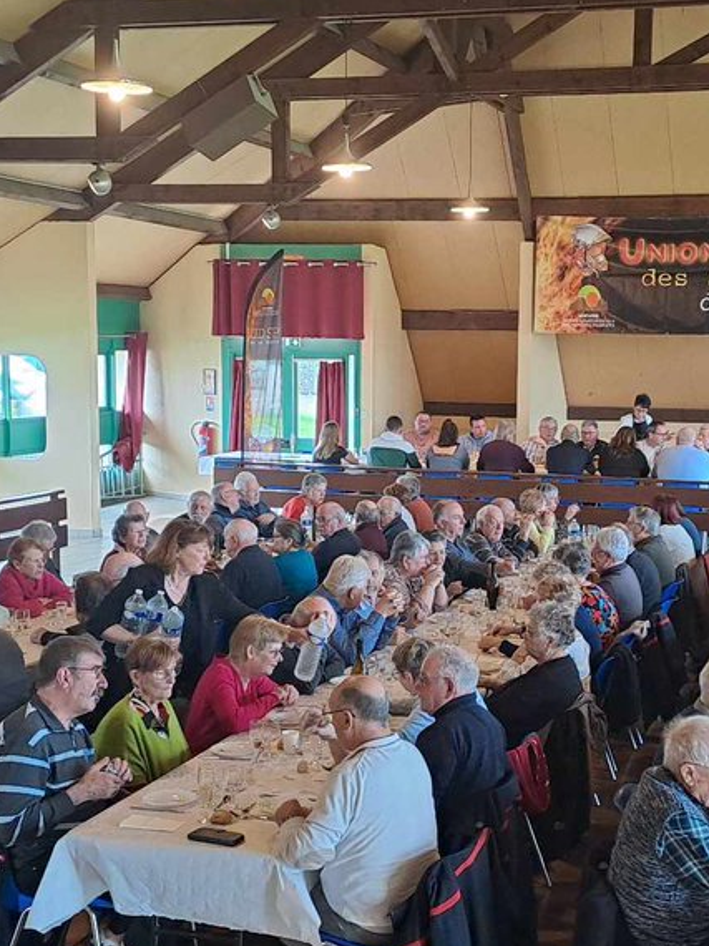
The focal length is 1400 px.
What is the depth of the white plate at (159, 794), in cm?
452.5
